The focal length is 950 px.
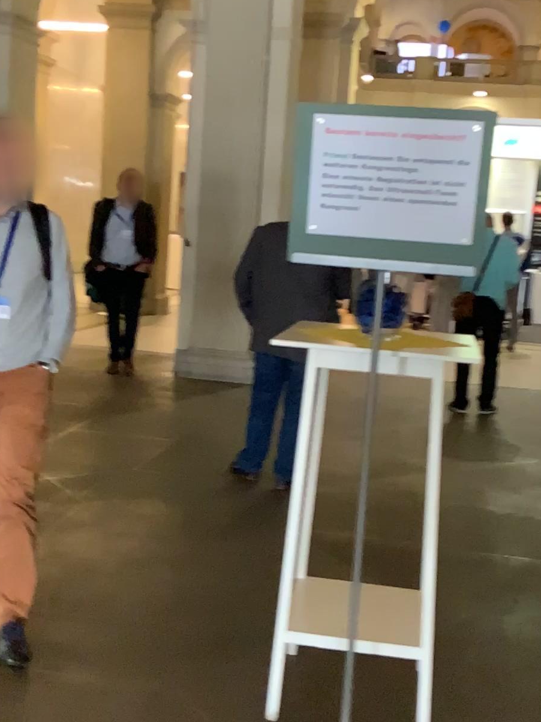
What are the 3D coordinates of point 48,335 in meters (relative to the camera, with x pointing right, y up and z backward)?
(-0.79, 0.09, -3.42)

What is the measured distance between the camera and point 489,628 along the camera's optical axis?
3.67m

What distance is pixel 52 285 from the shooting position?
11.3 ft

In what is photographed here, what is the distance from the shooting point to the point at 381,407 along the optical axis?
249 cm

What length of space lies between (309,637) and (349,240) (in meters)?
1.20

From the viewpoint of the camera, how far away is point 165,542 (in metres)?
4.41

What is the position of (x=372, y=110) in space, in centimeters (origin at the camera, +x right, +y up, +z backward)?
(25, 62, -236)

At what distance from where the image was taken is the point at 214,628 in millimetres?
3538

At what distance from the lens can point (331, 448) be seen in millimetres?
2546

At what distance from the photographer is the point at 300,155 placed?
2.42 metres

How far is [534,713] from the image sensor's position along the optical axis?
3019mm

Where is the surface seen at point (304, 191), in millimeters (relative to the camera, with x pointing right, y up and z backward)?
(87, 431, -2426)

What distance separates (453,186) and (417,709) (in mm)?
1520

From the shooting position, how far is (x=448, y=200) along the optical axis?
2.35 meters
